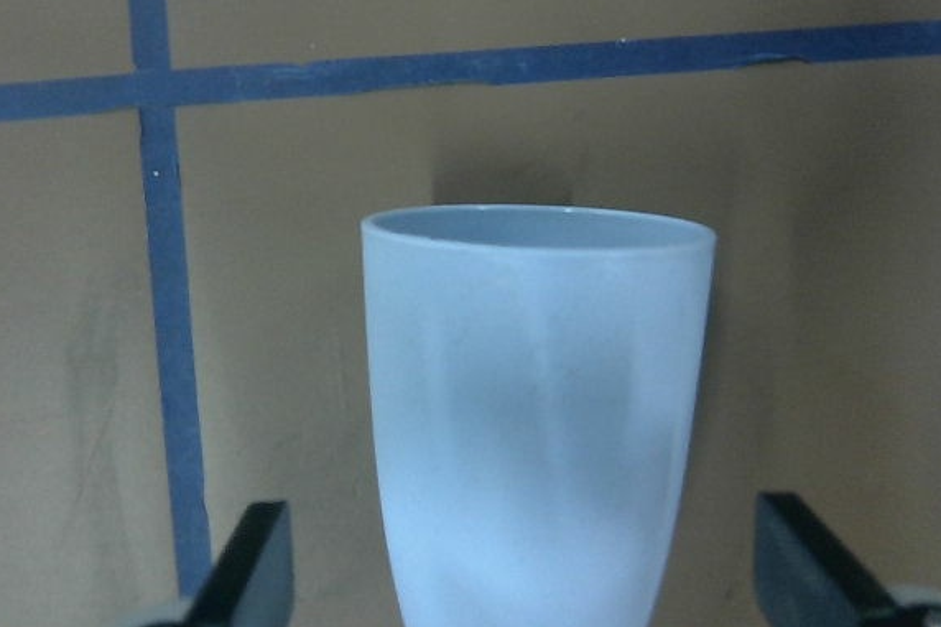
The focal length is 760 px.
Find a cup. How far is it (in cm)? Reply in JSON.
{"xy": [535, 331], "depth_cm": 15.7}
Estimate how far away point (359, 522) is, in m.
0.217
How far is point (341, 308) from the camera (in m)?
0.215
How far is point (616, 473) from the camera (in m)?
0.164
